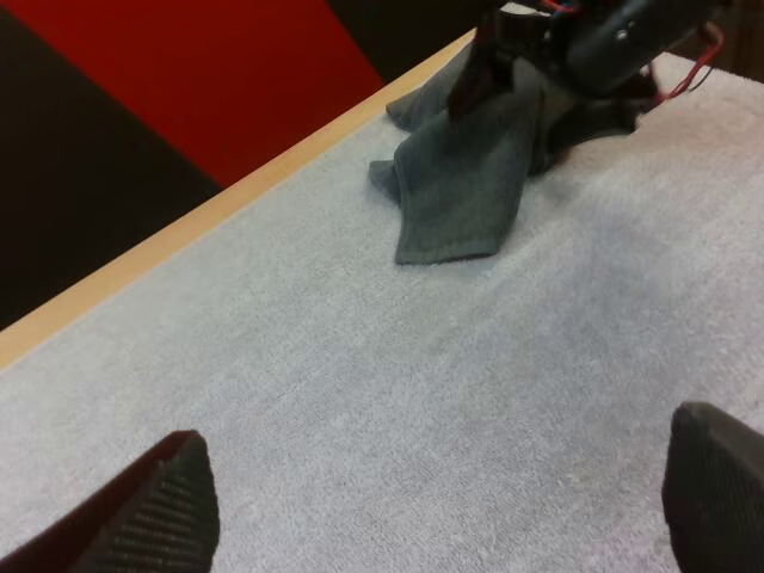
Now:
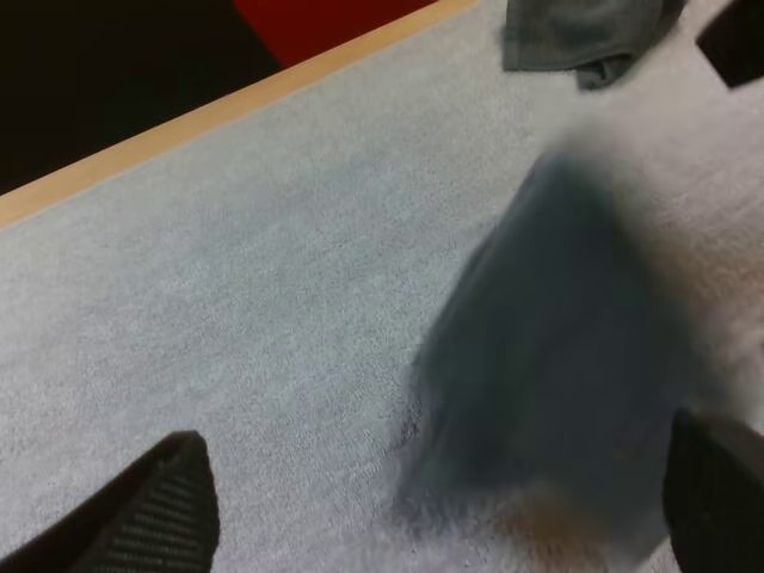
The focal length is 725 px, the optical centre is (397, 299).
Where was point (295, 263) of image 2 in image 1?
[247, 415]
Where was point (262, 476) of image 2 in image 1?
out of view
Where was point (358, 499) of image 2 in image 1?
out of view
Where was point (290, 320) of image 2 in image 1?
[250, 485]
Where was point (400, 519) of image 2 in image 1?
out of view
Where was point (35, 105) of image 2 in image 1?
out of view
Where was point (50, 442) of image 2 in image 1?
out of view
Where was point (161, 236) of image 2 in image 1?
[98, 407]
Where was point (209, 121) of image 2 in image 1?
[137, 267]
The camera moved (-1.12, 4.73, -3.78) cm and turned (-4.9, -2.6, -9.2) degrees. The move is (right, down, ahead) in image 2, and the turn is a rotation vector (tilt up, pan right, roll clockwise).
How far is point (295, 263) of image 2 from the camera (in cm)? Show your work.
Match in image 1: (247, 415)
Lens distortion: small
Corrected for the turn = (247, 415) rotated by (4.9, 2.6, 9.2) degrees = (271, 329)
Shift in y = 329 - 263 = 66 px
Pixels from centre = 329 - 299 = 30 px
Depth = (focal length * move down - pixels from centre * move ahead) / shift = (725 * 4.73 - 30 * (-3.78)) / 66 = (3429.25 - (-113.4)) / 66 = 3542.65 / 66 = 53.7 cm
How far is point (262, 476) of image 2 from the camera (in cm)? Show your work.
Match in image 1: out of view, so can't triangulate
Depth by eye ≈ 43.7 cm
